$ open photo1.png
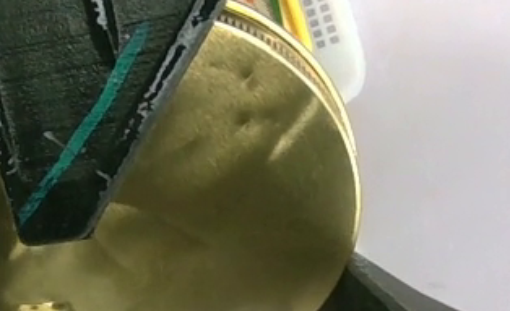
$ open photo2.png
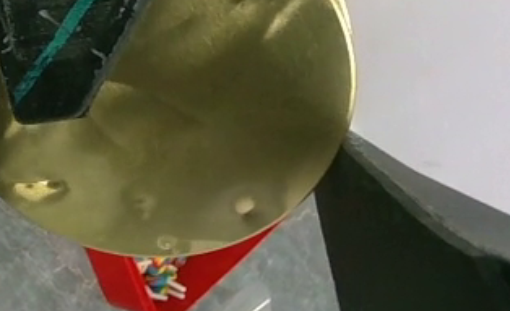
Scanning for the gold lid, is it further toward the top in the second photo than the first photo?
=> Yes.
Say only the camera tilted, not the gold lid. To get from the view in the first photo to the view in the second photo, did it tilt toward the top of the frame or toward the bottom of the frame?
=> Toward the bottom of the frame.
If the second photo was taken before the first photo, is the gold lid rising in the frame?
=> No.
